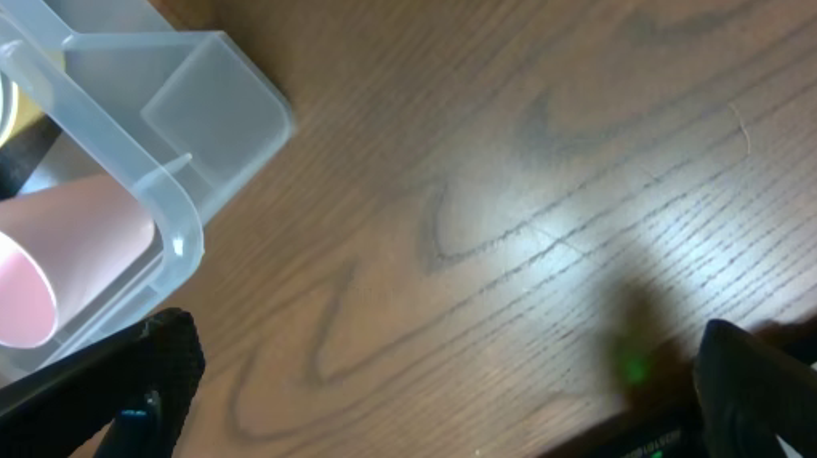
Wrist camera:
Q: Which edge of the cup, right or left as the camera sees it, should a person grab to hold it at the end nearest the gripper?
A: right
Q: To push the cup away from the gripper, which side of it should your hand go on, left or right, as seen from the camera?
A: right
